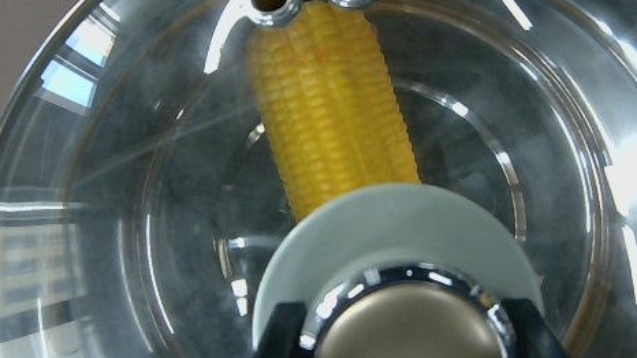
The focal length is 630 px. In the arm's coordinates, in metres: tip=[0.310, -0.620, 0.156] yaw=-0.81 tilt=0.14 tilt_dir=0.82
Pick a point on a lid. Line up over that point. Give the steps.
Lid: at (569, 97)
Spot straight below the gripper: (403, 334)
Error right in the image ≈ 0.061 m
Error up in the image ≈ 0.062 m
Image right, in the arm's axes = (cos(yaw), sin(yaw)) = (cos(-0.81), sin(-0.81)) = (0.689, -0.724)
Image up, in the arm's axes = (-sin(yaw), cos(yaw)) = (0.724, 0.689)
Move = error right × image right + error up × image up = 0.061 × (0.689, -0.724) + 0.062 × (0.724, 0.689) = (0.087, -0.001) m
Goal = tip + move = (0.310, -0.620) + (0.087, -0.001) = (0.397, -0.621) m
Distance to move = √(0.087² + (-0.001)²) = 0.087 m
Already lined up (within 0.02 m)? 0.087 ≥ 0.02, so no
